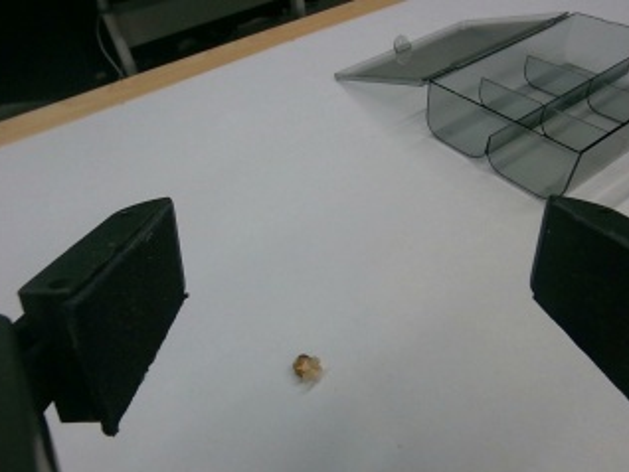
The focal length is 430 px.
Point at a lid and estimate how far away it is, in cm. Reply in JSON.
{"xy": [420, 60], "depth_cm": 43.9}
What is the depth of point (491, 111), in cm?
28.5
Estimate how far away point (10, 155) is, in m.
0.390
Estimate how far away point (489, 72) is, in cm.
35.8
